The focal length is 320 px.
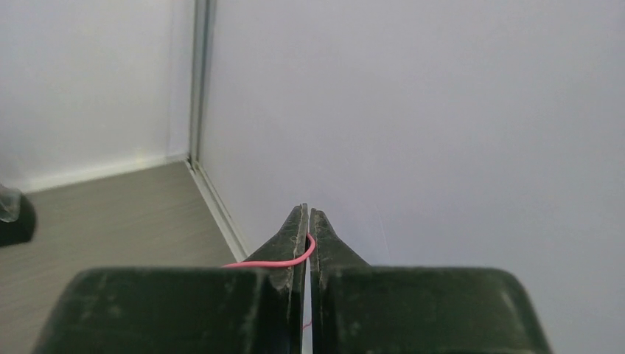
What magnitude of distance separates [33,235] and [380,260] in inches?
25.58

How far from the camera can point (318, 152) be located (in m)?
0.455

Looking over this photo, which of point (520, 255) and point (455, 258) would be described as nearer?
point (520, 255)

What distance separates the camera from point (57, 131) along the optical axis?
0.633m

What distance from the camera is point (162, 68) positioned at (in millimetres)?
661

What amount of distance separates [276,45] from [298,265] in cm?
45.0

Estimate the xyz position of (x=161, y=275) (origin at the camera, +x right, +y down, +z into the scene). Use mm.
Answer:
(-16, 10, 34)

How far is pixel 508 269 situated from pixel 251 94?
1.515 feet

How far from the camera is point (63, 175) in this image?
27.40 inches

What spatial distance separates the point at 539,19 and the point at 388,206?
0.222m

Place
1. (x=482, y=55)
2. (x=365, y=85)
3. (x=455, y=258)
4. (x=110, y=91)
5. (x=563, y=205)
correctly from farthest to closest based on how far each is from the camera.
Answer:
(x=110, y=91), (x=365, y=85), (x=455, y=258), (x=482, y=55), (x=563, y=205)

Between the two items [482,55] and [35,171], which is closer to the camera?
[482,55]

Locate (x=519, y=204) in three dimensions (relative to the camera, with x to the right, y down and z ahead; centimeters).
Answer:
(16.9, 2.2, 26.0)

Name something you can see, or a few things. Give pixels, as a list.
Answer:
- thin red cable (275, 263)

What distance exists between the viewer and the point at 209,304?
0.105 ft

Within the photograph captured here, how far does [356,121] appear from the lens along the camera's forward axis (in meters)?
0.383

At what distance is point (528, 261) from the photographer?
265mm

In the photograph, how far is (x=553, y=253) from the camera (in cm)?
24.8
